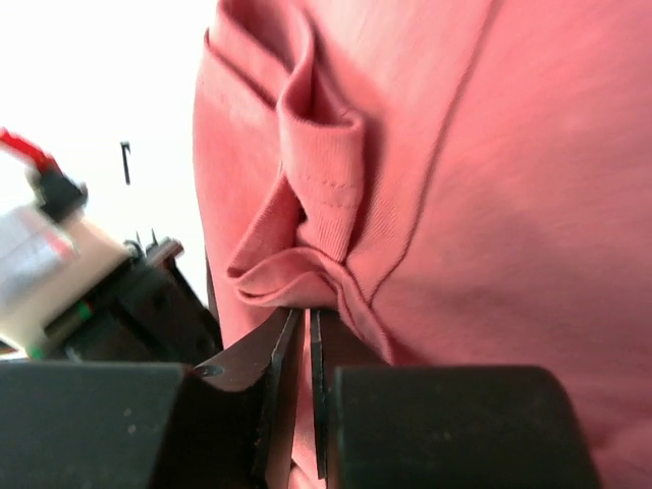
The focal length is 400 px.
**closer one? point x=392, y=137 / point x=334, y=222
Format: JSON**
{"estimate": "point x=392, y=137"}

**How far away from the viewer does point x=404, y=327 sit (meters)? Format: JSON**
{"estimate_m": 0.11}

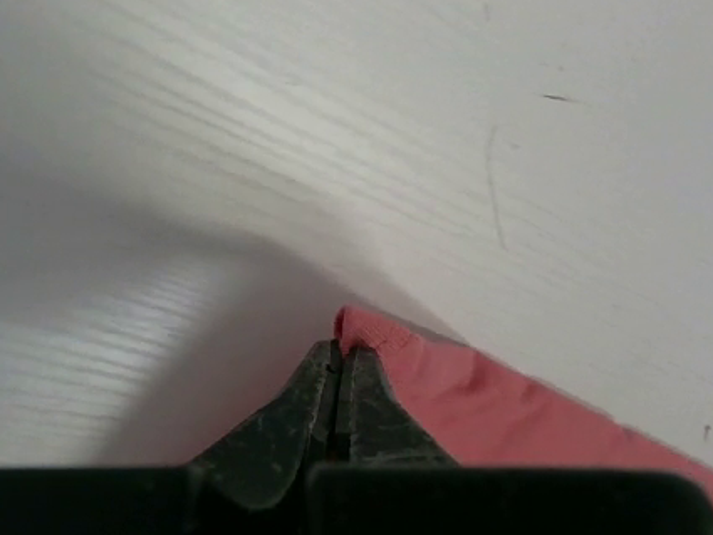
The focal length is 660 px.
**closer one? point x=76, y=103 / point x=541, y=175
Format: JSON**
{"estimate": "point x=76, y=103"}

**How far away from the viewer does point x=155, y=52 sit (meters)? Format: JSON**
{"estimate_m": 0.15}

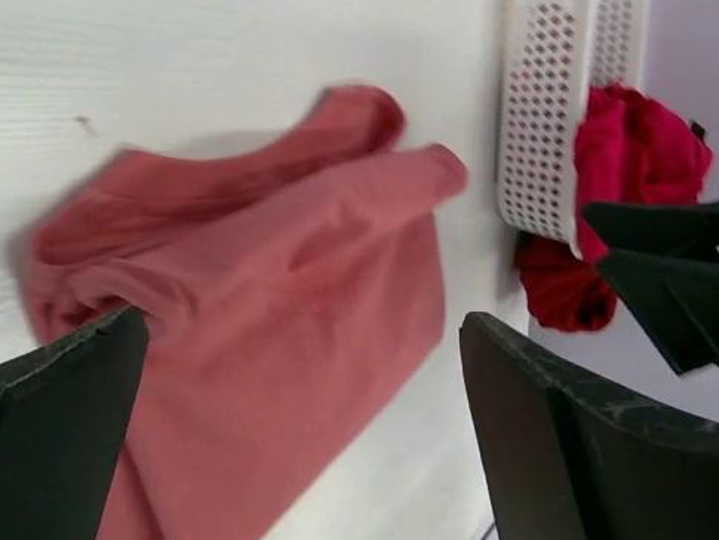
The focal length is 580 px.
**closer one? point x=605, y=485 / point x=601, y=11
Format: JSON**
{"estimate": "point x=605, y=485"}

**How far away from the viewer does point x=252, y=355 sit (meters)? Format: JSON**
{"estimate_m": 0.30}

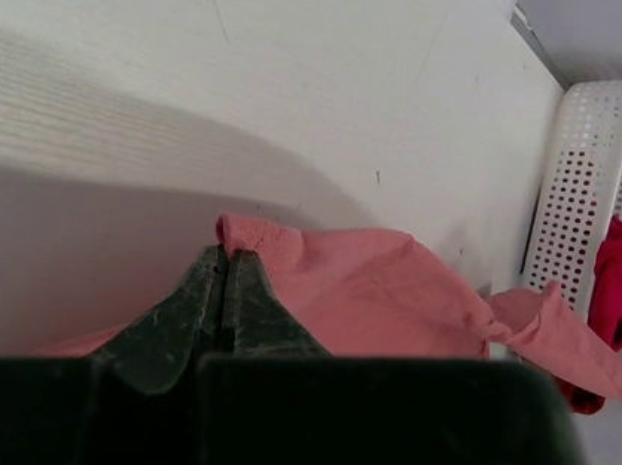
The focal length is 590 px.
**closer one? point x=320, y=354 / point x=271, y=103
Format: JSON**
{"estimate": "point x=320, y=354"}

**How far away from the viewer does point x=8, y=281 sit (meters)? Format: JSON**
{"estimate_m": 0.19}

